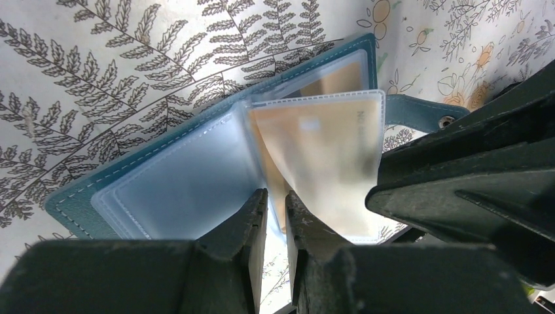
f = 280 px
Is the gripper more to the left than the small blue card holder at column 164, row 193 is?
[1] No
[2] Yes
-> 1
